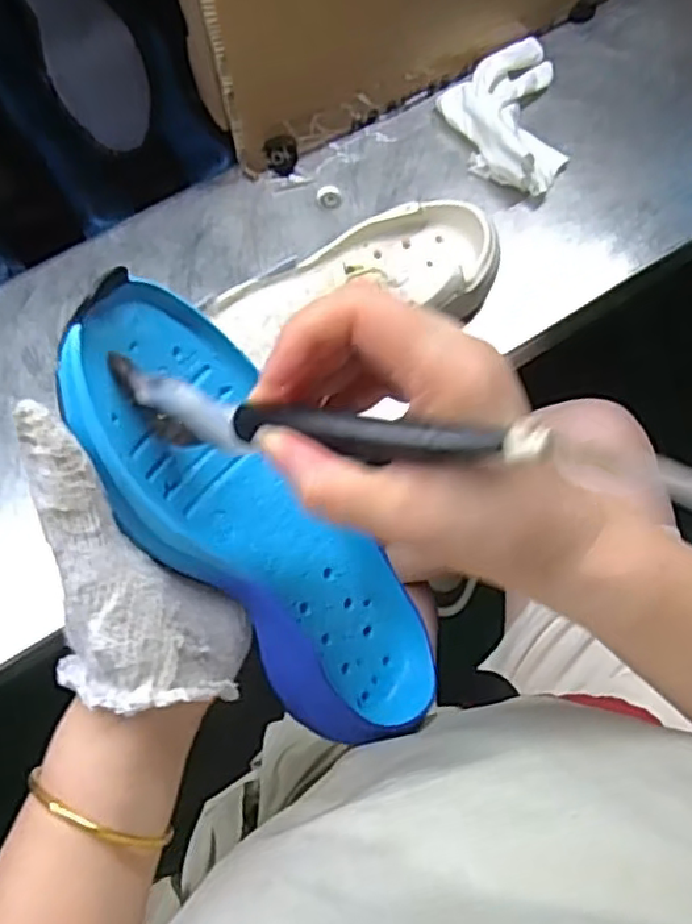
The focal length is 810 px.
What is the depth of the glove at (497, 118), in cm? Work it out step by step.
Opposite edges: (480, 62), (550, 187)
Actual size ~ 11.1 cm
Apparent size = sqrt((550 - 480)**2 + (187 - 62)**2) = 143 px
Depth = focal length * actual size / apparent size = 810 * 11.1 / 143 = 62.9 cm
